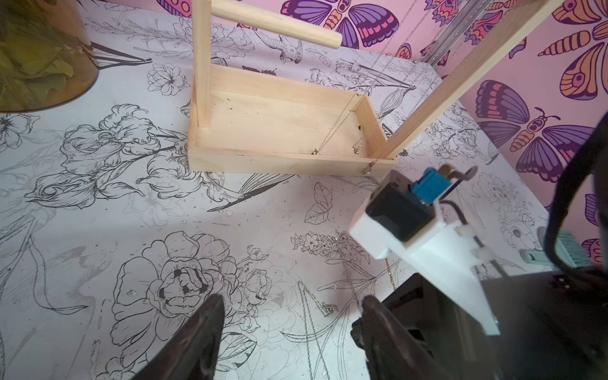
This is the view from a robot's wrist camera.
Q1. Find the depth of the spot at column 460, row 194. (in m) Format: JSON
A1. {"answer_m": 0.411}

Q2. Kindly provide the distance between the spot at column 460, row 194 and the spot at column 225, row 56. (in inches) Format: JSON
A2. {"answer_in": 19.8}

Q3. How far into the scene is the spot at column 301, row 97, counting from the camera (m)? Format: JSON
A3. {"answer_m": 0.376}

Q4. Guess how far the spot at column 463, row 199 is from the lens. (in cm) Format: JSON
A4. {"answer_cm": 40.6}

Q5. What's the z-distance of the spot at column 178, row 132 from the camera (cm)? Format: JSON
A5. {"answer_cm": 27.9}

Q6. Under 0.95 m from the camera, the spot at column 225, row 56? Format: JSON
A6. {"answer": true}

